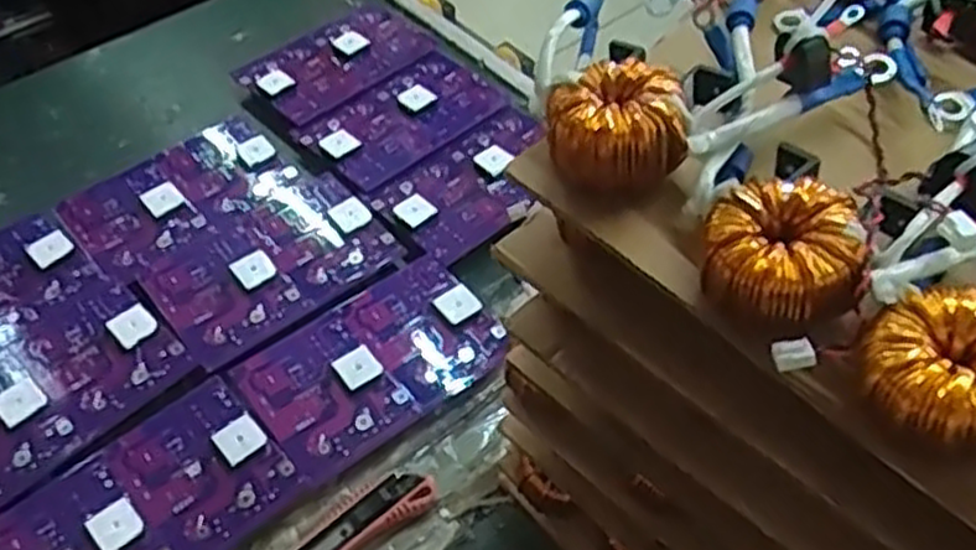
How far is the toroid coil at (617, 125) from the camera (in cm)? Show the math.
Opposite edges: (544, 123), (690, 123)
Real size ≈ 6.5 cm
Size in pixels = 690 - 544 = 146 px
Focal length ≈ 890 px
Depth = focal length * real size / size in pixels = 890 * 6.5 / 146 = 39.6 cm
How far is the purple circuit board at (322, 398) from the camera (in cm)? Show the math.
Opposite edges: (283, 451), (491, 313)
Real size ≈ 20.1 cm
Size in pixels = sqrt((491 - 283)^2 + (451 - 313)^2) = 250 px
Depth = focal length * real size / size in pixels = 890 * 20.1 / 250 = 71.6 cm
